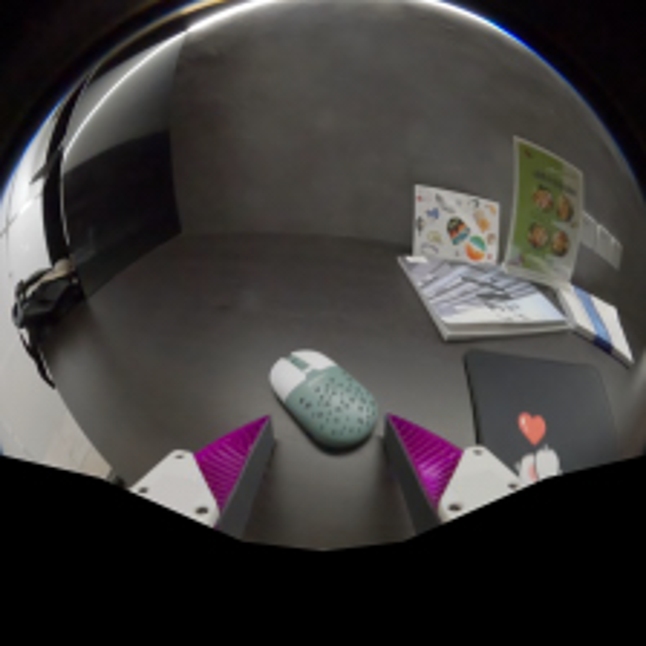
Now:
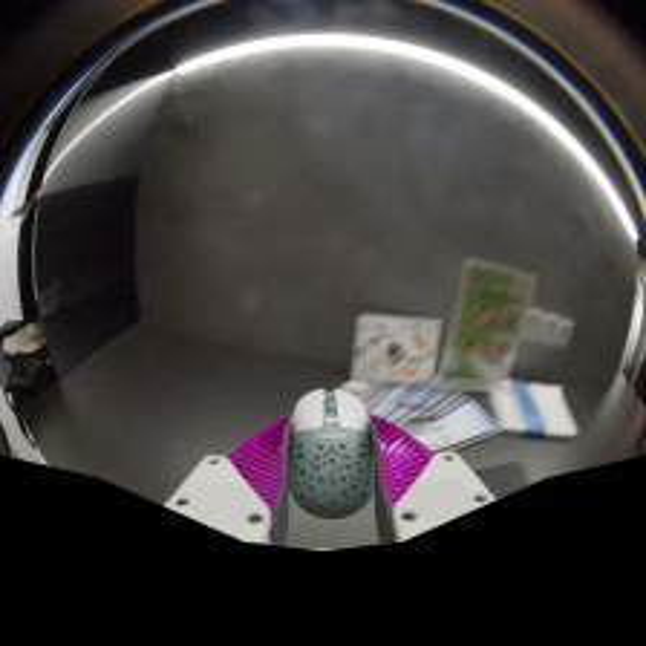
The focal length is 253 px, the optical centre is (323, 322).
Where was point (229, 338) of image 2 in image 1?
[276, 229]
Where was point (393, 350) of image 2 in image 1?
[454, 227]
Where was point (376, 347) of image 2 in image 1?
[436, 221]
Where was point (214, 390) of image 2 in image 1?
[258, 268]
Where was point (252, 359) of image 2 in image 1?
[301, 242]
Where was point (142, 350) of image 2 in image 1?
[183, 252]
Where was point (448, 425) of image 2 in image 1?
[521, 307]
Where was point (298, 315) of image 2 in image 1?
[349, 194]
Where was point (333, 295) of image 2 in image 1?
[384, 170]
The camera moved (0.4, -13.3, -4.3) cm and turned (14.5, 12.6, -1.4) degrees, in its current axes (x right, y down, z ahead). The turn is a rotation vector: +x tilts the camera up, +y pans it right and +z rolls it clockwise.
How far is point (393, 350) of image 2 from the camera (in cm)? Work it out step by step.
Same point in image 1: (454, 227)
Lens distortion: too large to triangulate
Depth by eye ~ 57.3 cm
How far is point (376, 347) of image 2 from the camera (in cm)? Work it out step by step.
Same point in image 1: (436, 221)
Lens distortion: too large to triangulate
Depth by eye ~ 56.6 cm
